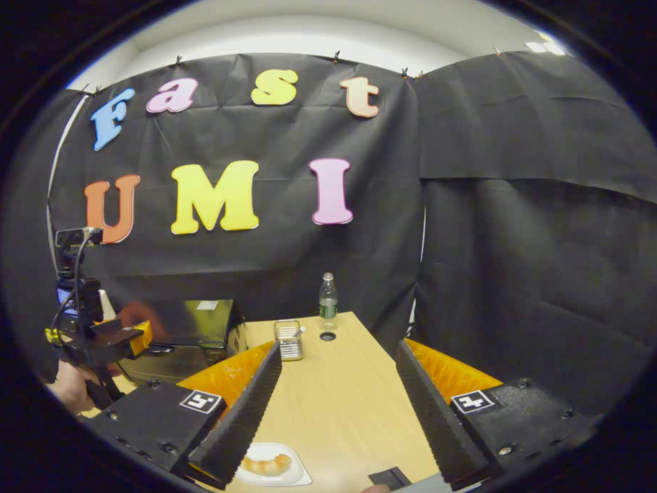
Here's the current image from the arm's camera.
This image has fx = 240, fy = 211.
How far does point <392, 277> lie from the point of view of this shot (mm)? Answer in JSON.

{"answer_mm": 1083}

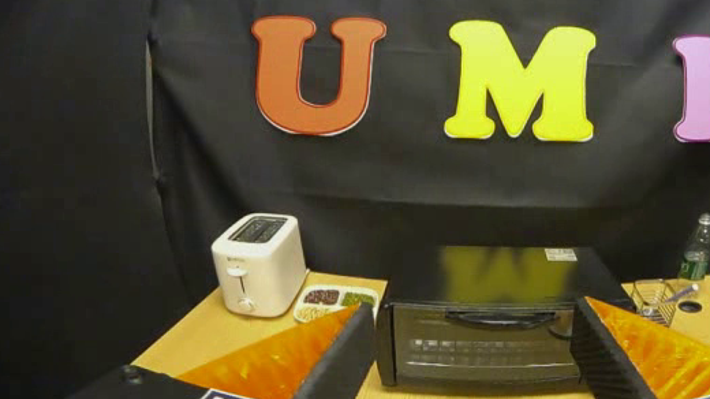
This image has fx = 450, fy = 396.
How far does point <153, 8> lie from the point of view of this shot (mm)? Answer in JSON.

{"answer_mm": 842}

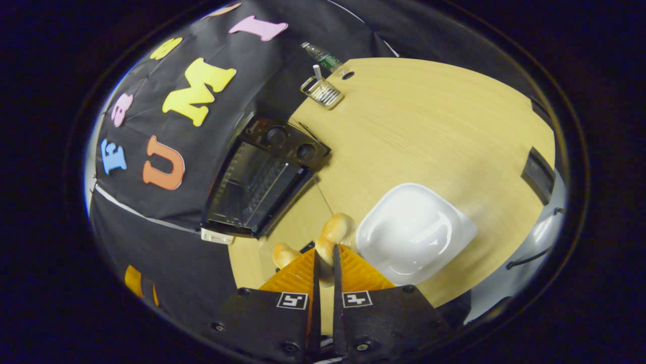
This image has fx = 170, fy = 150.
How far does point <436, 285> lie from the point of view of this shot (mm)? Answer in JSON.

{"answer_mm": 141}

